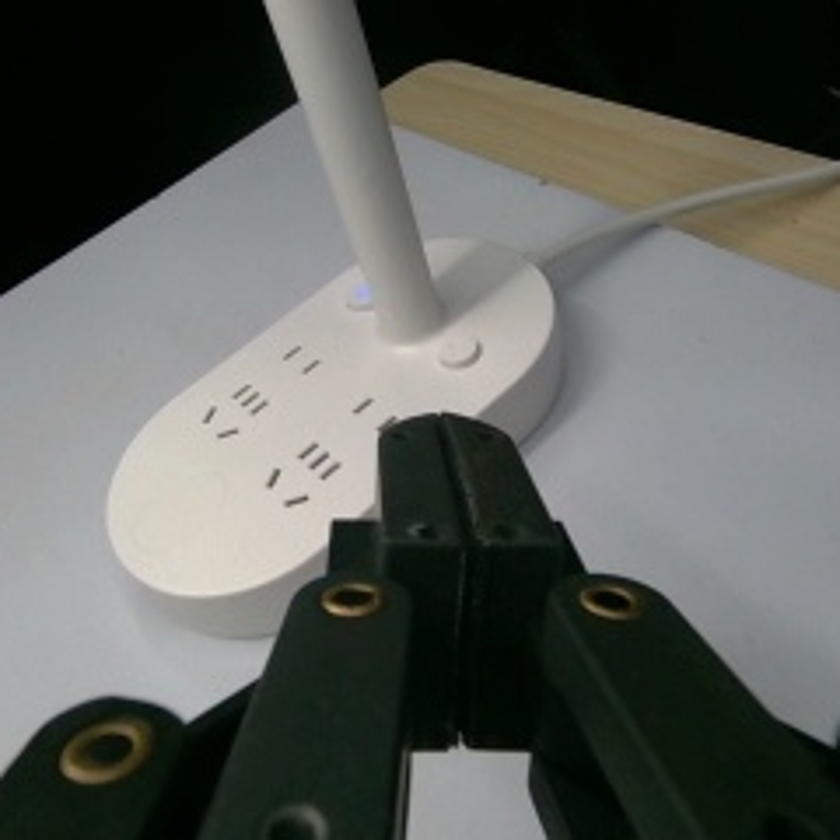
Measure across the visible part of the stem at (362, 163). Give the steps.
Real size ≈ 2.2 cm
Edges: (328, 175), (398, 151)
Size in the image = √((398 - 328)² + (175 - 151)²) = 74 px
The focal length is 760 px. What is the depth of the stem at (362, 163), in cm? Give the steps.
Depth = focal length × real size / size in the image = 760 × 2.2 / 74 = 22.6 cm
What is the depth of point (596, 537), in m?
0.233
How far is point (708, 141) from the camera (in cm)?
37.3
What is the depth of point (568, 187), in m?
0.380
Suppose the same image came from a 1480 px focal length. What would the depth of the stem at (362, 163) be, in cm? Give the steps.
Depth = focal length × real size / size in the image = 1480 × 2.2 / 74 = 44.0 cm
